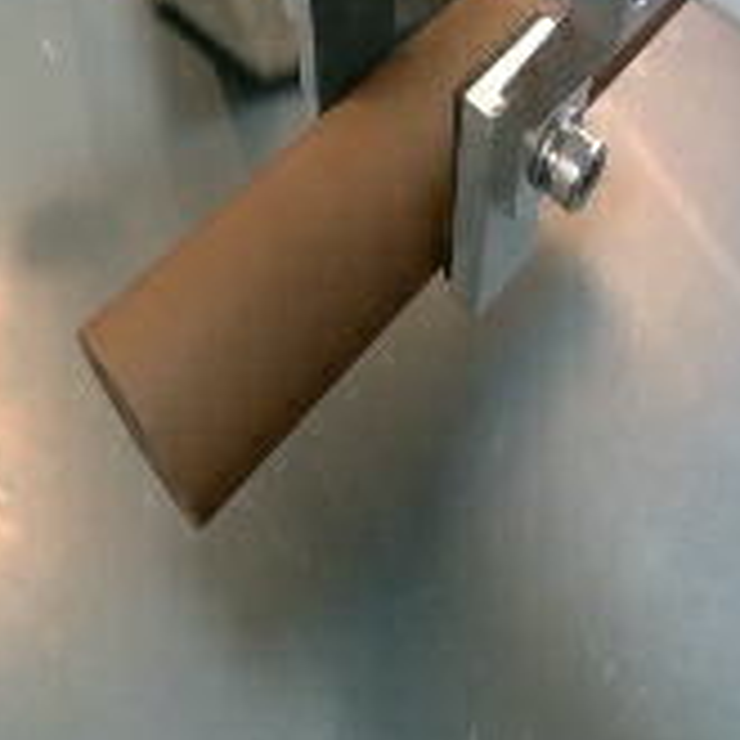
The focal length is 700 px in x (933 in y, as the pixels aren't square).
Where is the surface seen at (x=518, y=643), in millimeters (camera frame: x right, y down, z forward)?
(31, 43, 147)

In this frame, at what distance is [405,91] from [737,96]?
13.4 centimetres

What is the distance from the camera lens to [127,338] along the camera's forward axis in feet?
0.390

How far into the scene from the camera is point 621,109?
0.218 metres

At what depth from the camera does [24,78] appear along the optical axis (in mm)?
243

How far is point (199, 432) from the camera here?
117 mm

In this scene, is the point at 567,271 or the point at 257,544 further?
the point at 567,271

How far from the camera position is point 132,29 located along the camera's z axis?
0.252 meters

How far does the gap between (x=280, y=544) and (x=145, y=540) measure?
0.031m

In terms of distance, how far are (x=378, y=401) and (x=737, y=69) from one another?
0.497ft

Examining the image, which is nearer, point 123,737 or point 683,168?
point 123,737

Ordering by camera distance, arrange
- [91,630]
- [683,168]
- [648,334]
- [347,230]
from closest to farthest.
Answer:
[347,230]
[91,630]
[648,334]
[683,168]

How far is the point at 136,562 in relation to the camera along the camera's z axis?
161 mm

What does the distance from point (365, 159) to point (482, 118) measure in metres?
0.030

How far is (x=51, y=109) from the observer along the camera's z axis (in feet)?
0.767

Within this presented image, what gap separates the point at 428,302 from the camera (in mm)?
189

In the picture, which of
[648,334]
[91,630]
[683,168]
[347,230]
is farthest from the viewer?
[683,168]

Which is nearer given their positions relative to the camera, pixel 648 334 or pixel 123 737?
pixel 123 737

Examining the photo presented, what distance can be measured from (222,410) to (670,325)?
0.121 metres

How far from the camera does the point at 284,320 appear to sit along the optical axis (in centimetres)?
12.5

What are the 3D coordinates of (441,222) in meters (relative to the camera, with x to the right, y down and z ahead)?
(0.015, -0.023, 0.142)

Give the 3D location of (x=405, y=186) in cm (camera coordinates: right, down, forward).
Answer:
(0.7, -2.7, 13.8)
